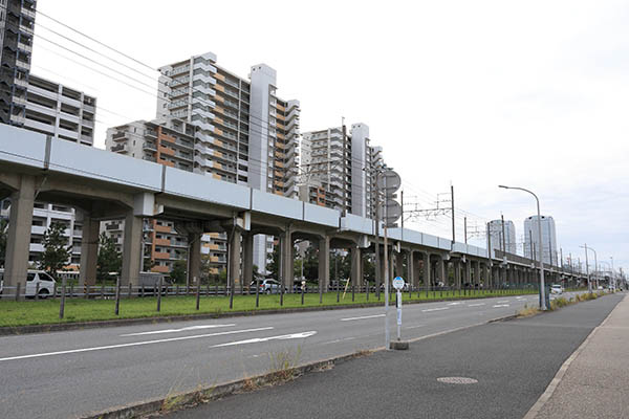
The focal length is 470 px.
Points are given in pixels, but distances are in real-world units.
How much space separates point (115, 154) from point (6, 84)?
151ft

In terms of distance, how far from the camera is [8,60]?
63.2 m

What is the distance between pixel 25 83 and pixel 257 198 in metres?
46.5

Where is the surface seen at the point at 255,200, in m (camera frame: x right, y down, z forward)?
(-4.74, -0.71, 37.94)

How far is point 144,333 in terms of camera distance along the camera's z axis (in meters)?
12.2

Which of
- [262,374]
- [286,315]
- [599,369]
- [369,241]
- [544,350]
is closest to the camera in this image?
[262,374]

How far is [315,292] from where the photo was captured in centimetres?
4481

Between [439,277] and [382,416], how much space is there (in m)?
77.2

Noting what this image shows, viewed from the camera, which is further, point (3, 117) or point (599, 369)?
point (3, 117)

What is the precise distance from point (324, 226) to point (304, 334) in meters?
36.2

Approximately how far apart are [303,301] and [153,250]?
53.5 m

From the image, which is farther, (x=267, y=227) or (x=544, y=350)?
(x=267, y=227)

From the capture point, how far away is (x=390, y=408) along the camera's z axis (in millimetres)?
5125

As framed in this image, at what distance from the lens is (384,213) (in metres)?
10.3

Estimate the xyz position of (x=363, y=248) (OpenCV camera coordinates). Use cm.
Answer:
(588, 474, 5722)

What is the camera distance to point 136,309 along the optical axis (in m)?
18.8

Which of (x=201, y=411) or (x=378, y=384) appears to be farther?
(x=378, y=384)

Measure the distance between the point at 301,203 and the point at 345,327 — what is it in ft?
95.7

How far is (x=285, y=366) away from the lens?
21.8 ft

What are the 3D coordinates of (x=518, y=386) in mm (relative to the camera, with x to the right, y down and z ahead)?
(2810, 2434, 6535)

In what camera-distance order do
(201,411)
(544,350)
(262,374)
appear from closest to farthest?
(201,411), (262,374), (544,350)

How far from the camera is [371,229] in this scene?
2073 inches

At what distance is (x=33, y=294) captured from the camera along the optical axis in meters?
24.8
